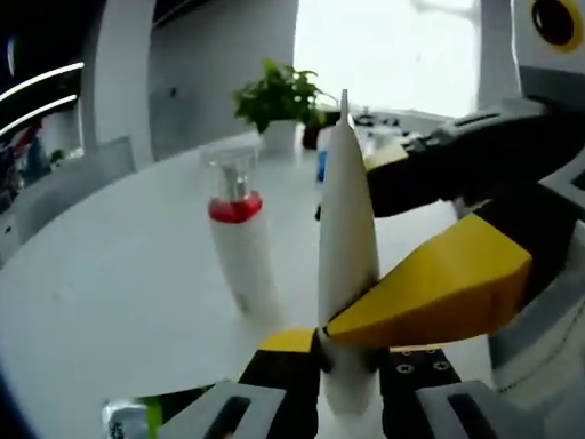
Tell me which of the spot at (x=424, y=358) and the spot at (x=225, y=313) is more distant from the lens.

the spot at (x=225, y=313)

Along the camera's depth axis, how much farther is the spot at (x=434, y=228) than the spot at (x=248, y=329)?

14 cm

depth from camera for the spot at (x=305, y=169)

70 cm

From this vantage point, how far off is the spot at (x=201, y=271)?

32 cm

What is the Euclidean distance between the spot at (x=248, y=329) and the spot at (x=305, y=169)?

54 cm

